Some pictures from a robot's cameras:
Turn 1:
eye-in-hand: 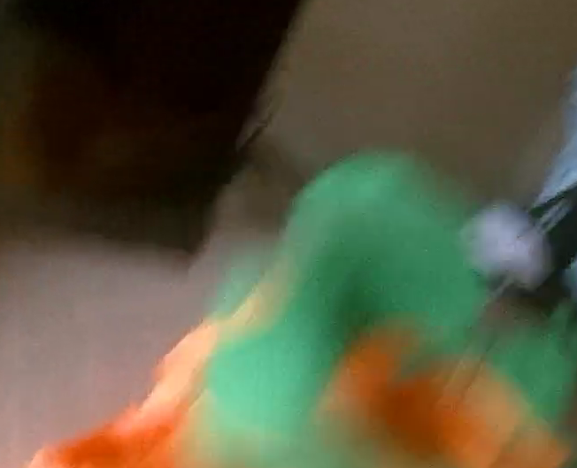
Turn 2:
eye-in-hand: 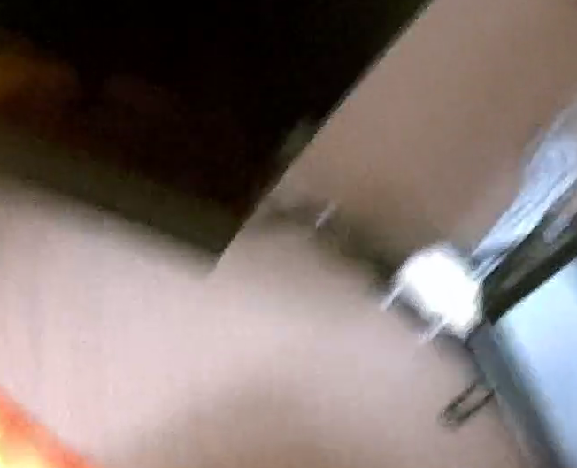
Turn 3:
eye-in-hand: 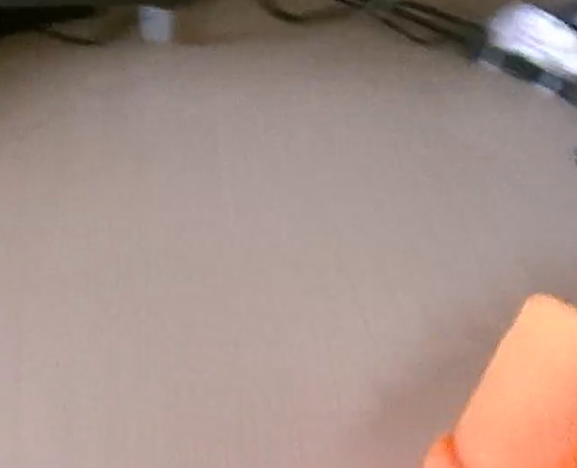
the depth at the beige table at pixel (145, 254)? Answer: 0.266 m.
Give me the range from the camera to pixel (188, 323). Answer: 0.246 m.
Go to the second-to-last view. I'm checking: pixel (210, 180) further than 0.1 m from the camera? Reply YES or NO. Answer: YES.
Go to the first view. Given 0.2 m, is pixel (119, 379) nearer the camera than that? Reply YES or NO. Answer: NO.
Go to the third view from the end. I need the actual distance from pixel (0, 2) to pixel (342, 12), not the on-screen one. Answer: 0.311 m.
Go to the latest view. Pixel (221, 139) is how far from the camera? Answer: 0.332 m.
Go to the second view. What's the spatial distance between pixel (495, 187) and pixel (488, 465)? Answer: 0.263 m.
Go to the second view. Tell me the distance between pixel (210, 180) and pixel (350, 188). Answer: 0.328 m.
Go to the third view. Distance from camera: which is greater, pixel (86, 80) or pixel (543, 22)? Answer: Pixel (543, 22).
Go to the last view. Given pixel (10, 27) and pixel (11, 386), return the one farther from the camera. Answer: Pixel (10, 27).
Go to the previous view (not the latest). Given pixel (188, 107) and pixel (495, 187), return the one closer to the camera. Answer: Pixel (188, 107).
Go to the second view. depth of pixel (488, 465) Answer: 0.452 m.
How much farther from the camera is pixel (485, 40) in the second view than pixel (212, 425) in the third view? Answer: 0.271 m.
